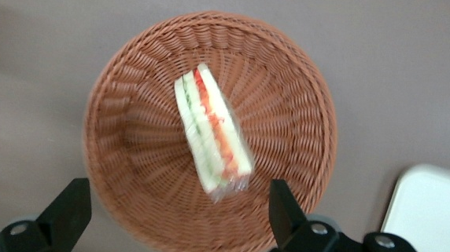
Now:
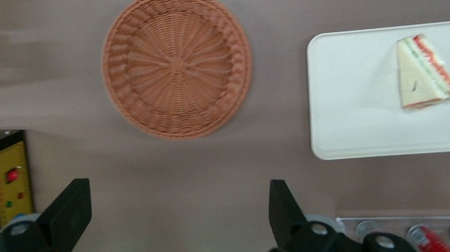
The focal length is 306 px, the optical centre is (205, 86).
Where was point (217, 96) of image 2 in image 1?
[248, 202]
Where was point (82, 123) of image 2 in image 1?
[18, 159]
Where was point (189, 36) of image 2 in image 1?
[245, 98]
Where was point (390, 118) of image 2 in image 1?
out of view
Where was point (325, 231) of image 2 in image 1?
on the gripper
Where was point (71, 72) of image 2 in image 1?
[37, 75]
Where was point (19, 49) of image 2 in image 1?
out of view
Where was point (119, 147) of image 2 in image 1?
hidden
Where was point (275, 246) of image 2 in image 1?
on the gripper
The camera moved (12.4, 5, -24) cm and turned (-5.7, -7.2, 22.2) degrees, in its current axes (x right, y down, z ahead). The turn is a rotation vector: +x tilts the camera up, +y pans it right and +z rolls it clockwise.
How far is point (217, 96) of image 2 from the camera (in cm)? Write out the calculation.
Same point in image 1: (248, 202)
Lens distortion: small
Without the rotation = (248, 202) rotated by (5.7, 7.2, -22.2) degrees = (321, 140)
Parallax in x = 321 - 217 = 104 px
Pixels from centre = 321 - 205 = 116 px
Depth = (focal length × move right - pixels from centre × move ahead) / parallax = (306 × 12.4 - 116 × (-24)) / 104 = (3794.4 - (-2784)) / 104 = 6578.4 / 104 = 63.3 cm
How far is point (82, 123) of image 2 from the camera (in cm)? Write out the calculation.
Same point in image 1: (18, 159)
Lens distortion: small
Without the rotation = (18, 159) rotated by (5.7, 7.2, -22.2) degrees = (102, 177)
Parallax in y = 177 - 123 = 54 px
Pixels from centre = 177 - 86 = 91 px
Depth = (focal length × move down - pixels from centre × move ahead) / parallax = (306 × 5 - 91 × (-24)) / 54 = (1530 - (-2184)) / 54 = 3714 / 54 = 68.8 cm
